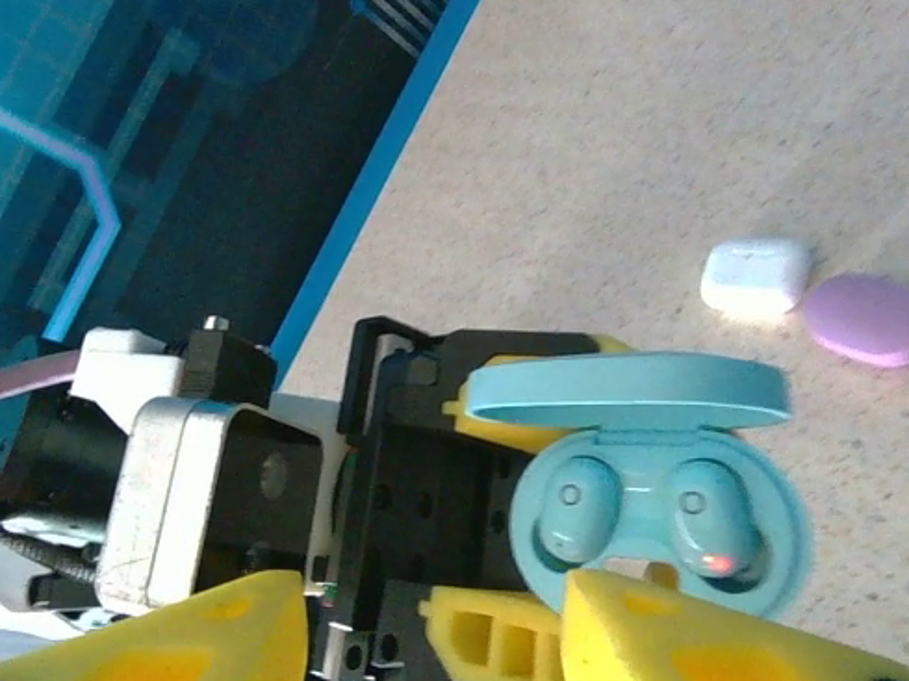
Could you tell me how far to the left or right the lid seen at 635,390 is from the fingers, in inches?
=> right: 1.3 inches
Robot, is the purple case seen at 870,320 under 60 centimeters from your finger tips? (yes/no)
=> yes
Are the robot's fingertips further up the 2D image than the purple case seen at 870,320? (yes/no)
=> no
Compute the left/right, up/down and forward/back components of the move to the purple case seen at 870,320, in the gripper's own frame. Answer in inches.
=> right: 8.7 inches, down: 3.1 inches, forward: 10.2 inches
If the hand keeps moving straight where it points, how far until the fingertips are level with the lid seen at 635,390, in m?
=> 0.036 meters
